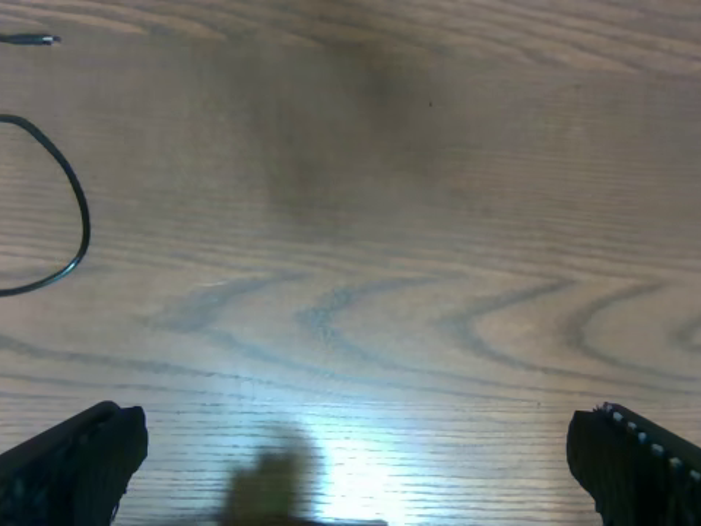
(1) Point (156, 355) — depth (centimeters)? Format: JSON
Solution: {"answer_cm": 35.1}
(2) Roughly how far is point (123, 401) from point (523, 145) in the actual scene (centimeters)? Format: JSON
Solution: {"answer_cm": 36.6}
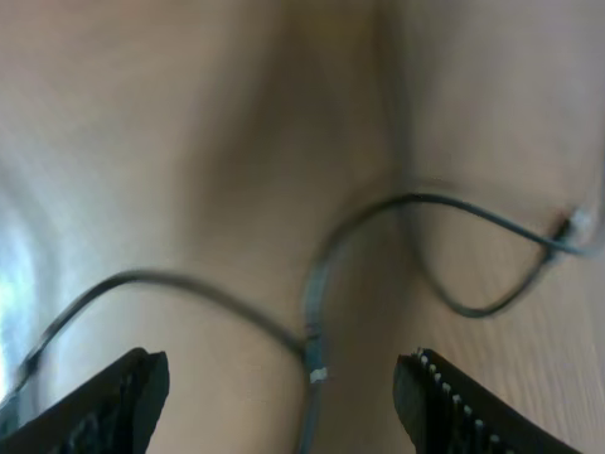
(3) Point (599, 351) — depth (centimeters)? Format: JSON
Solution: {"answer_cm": 34.7}
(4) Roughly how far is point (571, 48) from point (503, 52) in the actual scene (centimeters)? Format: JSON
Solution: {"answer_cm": 6.4}
